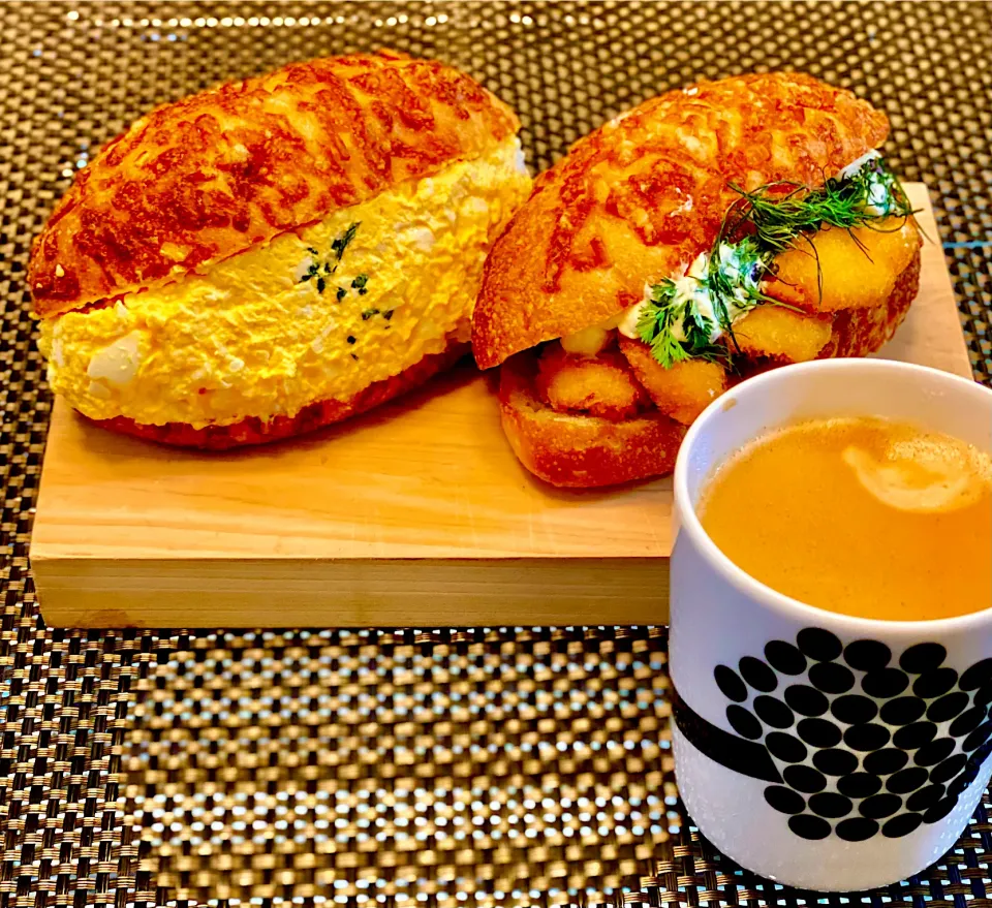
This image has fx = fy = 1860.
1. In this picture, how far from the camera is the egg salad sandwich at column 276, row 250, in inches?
16.4
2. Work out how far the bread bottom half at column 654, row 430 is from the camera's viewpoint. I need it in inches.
16.6
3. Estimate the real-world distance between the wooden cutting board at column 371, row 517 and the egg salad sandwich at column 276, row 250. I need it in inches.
2.5
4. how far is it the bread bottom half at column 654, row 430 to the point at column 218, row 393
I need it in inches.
3.9
